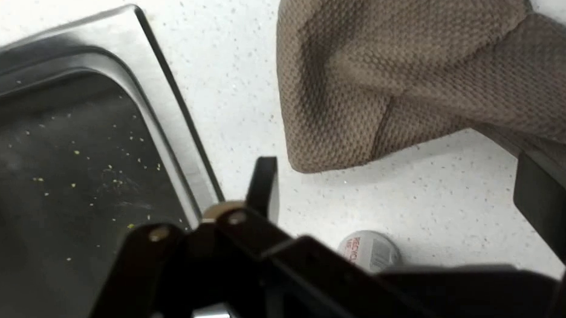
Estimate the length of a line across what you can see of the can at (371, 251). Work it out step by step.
True size: about 5.1 cm
Endpoints: (345, 237), (397, 265)
Size in pixels = sqrt((397 - 345)^2 + (265 - 237)^2) = 59 px
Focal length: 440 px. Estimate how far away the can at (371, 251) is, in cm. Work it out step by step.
Distance = focal length * true size / size in pixels = 440 * 5.1 / 59 = 38.0 cm
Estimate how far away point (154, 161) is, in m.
0.450
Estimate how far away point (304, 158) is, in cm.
36.3
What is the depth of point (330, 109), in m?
0.353
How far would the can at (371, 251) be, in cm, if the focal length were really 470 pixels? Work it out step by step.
Distance = focal length * true size / size in pixels = 470 * 5.1 / 59 = 40.6 cm
